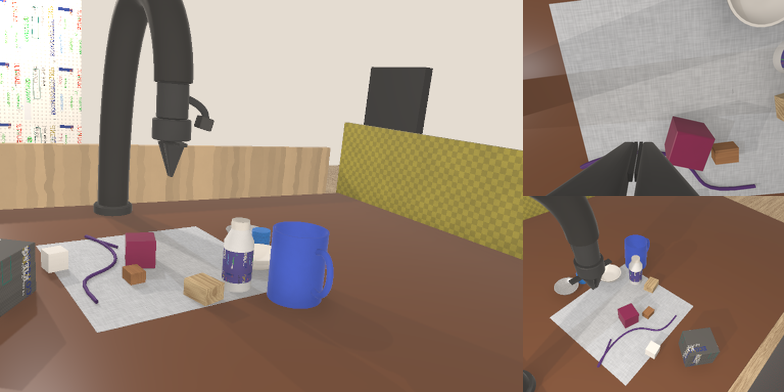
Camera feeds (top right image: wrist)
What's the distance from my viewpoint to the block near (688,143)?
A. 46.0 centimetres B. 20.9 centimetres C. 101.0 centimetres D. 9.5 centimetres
B
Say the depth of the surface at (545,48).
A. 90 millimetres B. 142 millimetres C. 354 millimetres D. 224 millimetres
D
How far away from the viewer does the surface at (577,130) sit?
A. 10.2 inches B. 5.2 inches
A
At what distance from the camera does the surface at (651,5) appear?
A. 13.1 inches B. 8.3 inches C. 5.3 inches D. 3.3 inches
B
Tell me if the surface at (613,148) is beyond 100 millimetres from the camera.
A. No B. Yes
B
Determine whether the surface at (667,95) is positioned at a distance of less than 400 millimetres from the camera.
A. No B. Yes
B
